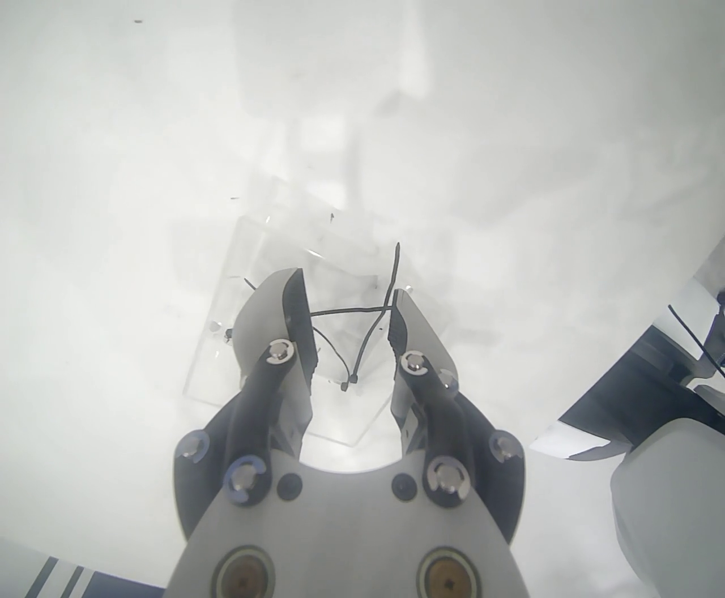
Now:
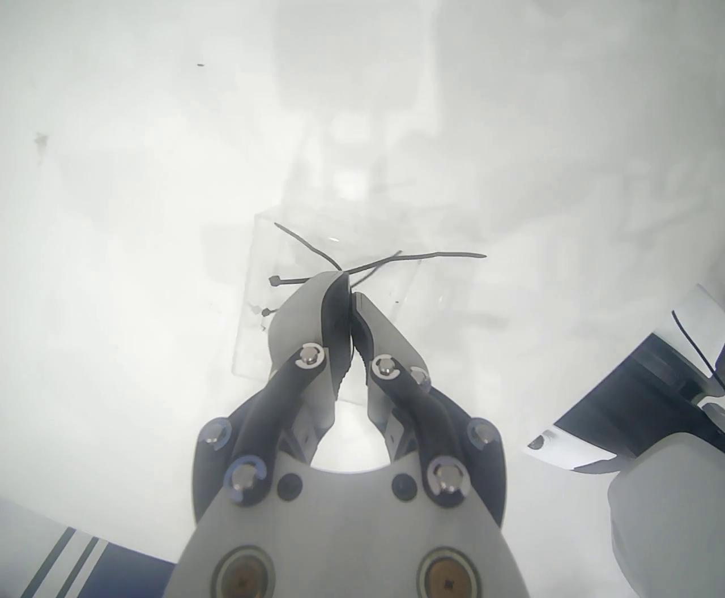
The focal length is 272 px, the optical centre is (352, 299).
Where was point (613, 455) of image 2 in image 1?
[606, 441]
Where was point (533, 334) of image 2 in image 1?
[535, 325]
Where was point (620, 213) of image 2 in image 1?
[623, 189]
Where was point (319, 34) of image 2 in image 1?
out of view
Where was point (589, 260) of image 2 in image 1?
[593, 241]
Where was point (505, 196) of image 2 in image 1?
[502, 172]
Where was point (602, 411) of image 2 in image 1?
[595, 399]
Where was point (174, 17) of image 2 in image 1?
out of view
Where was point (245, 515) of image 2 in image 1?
on the gripper
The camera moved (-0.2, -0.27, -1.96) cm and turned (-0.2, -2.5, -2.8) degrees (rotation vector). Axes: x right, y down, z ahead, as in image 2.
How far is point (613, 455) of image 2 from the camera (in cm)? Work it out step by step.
Same point in image 1: (606, 441)
Lens distortion: too large to triangulate
Depth by eye ≈ 70.9 cm
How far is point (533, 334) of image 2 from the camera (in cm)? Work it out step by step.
Same point in image 1: (535, 325)
Lens distortion: small
Corrected for the turn = (535, 325) rotated by (0.2, 2.5, 2.8) degrees = (551, 334)
Disparity in x = 551 − 533 = 18 px
Pixels from centre = 551 − 352 = 199 px
Depth = (focal length × move right − pixels from centre × move ahead) ÷ disparity = (272 × (-0.2) − 199 × (-1.96)) ÷ 18 = (-54.4 − (-390.04)) ÷ 18 = 335.64 ÷ 18 = 18.6 cm
